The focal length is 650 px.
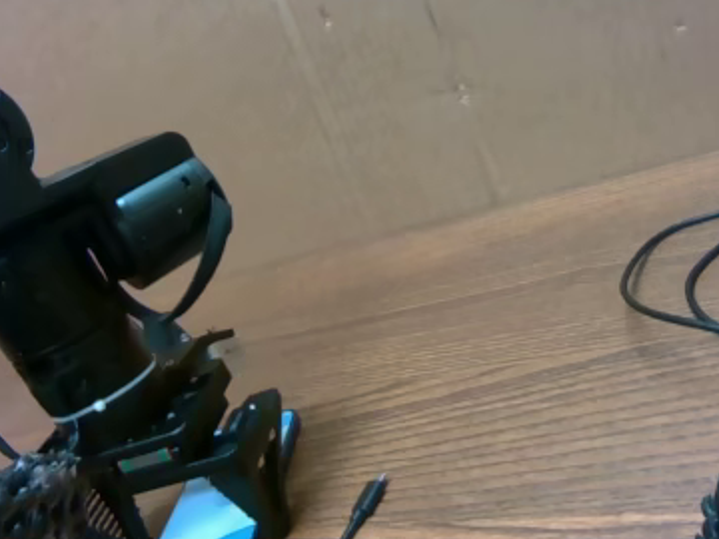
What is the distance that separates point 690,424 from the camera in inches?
12.41

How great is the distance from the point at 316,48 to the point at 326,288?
233 mm

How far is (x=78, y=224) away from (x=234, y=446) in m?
0.13

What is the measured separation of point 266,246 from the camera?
0.76 metres

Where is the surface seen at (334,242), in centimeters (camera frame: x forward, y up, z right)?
(72.6, 3.0, -2.6)

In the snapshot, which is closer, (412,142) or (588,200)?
(588,200)

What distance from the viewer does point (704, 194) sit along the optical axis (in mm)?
491

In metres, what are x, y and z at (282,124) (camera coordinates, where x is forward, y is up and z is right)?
(0.676, 0.151, -0.079)

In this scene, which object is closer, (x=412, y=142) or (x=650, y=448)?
(x=650, y=448)

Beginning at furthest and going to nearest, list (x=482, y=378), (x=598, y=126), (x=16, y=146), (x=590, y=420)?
(x=598, y=126) → (x=482, y=378) → (x=590, y=420) → (x=16, y=146)

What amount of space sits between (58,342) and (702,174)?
48.6cm

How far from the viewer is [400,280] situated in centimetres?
59.0

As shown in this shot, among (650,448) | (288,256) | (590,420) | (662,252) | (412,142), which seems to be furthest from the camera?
(288,256)

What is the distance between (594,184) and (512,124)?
0.10m

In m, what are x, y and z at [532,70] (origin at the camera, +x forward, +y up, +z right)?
(0.562, 0.176, 0.154)

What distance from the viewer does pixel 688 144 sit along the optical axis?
1.789 ft

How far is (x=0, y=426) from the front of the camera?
69.5 centimetres

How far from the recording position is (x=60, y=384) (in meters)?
0.31

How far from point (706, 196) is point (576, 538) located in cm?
31.9

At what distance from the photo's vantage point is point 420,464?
37.6 centimetres

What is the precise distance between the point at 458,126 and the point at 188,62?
0.29 meters

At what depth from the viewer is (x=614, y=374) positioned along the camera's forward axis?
369 mm
